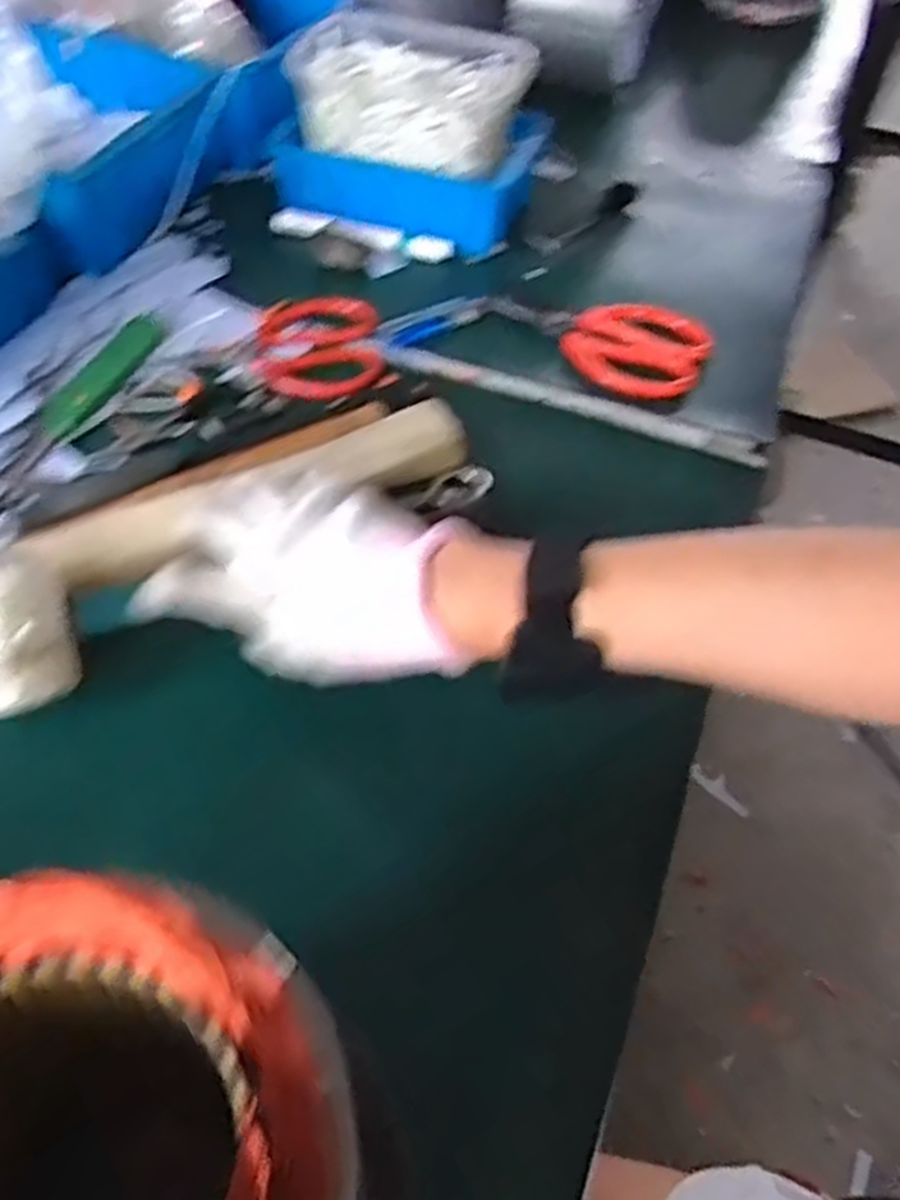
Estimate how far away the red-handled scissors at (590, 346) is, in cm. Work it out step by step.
Opposite edges: (482, 316), (707, 328)
True size across the view ≈ 16.6 cm
Apparent size = √((707 - 482)² + (328 - 316)²) = 225 px
Focal length ≈ 920 px
Depth = focal length · true size / apparent size = 920 · 16.6 / 225 = 67.9 cm
